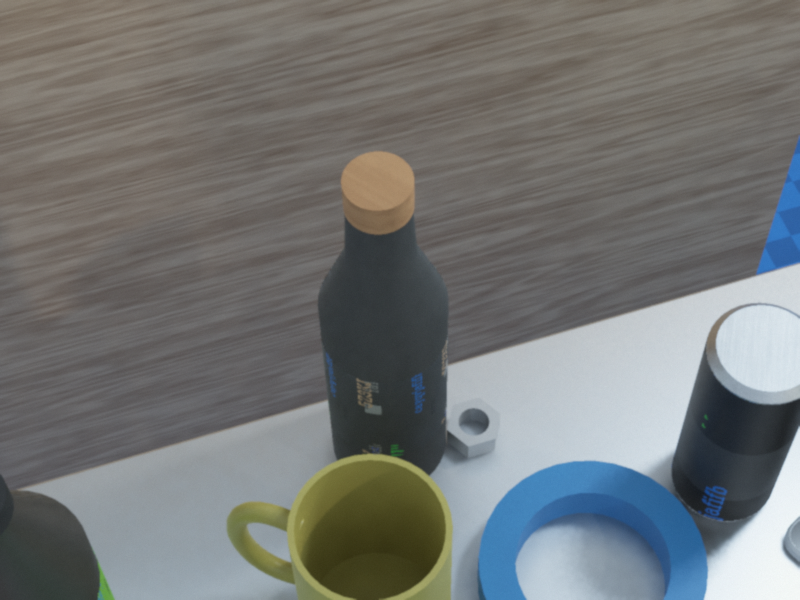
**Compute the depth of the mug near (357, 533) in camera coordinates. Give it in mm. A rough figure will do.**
800

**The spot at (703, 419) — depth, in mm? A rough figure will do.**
764

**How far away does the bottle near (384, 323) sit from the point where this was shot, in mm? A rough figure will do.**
716

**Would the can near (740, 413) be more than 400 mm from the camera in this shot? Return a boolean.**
true

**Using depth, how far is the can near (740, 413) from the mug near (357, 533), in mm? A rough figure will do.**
197

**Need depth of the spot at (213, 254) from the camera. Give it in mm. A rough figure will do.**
1128

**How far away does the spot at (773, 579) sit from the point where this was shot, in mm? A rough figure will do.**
816

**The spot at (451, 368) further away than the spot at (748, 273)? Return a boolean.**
false

